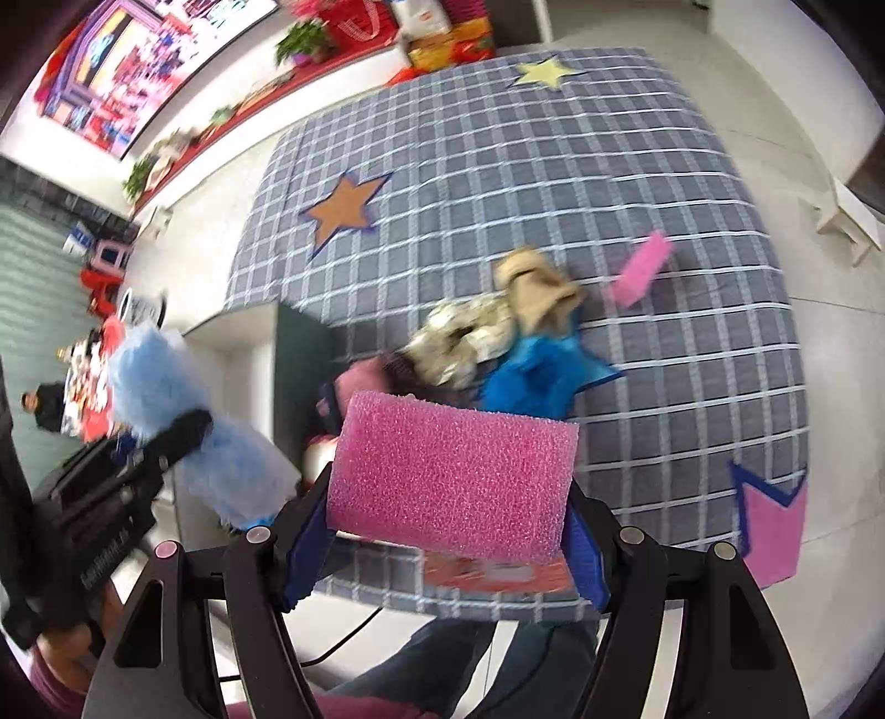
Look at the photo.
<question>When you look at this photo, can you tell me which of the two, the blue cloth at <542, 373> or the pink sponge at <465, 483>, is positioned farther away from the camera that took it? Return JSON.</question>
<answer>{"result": "blue cloth"}</answer>
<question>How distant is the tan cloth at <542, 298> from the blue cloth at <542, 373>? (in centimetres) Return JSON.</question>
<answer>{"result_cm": 6.0}</answer>
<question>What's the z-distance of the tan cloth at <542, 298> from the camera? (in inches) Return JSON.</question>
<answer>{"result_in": 10.2}</answer>
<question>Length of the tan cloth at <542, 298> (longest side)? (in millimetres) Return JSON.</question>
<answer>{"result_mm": 83}</answer>
